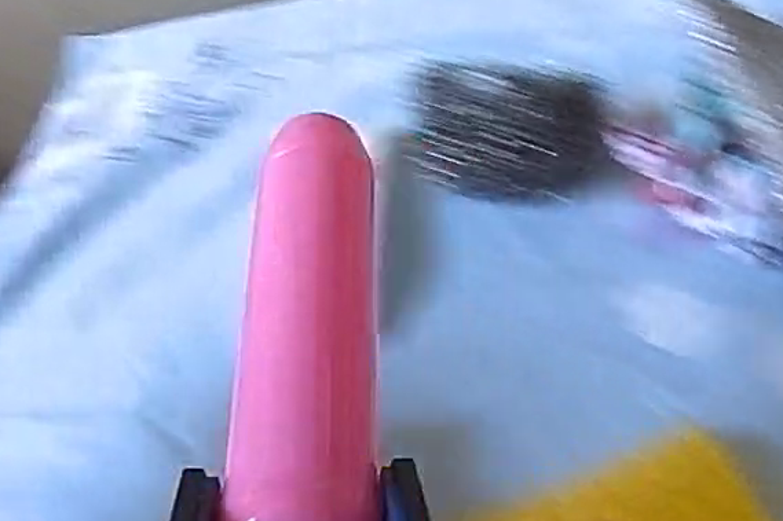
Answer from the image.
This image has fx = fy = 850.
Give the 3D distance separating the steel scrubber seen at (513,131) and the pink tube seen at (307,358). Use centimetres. approximately 16.5 cm
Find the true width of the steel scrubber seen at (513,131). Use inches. approximately 2.6 in
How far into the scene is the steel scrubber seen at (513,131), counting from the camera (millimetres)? approximately 265 mm
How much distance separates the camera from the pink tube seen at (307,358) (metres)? approximately 0.126 m
